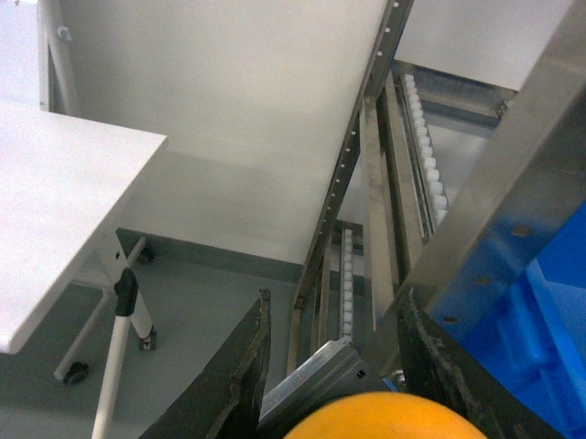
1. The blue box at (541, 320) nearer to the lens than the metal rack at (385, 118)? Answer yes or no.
yes
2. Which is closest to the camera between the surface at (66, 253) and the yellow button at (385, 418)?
The yellow button at (385, 418), it seems.
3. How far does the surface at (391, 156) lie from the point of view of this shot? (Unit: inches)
Somewhere near 27.1 inches.
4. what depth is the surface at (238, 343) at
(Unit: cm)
I'd estimate 8.0 centimetres.
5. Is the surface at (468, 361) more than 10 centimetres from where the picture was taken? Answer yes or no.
no
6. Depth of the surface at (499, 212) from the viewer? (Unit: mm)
Somewhere near 247 millimetres.
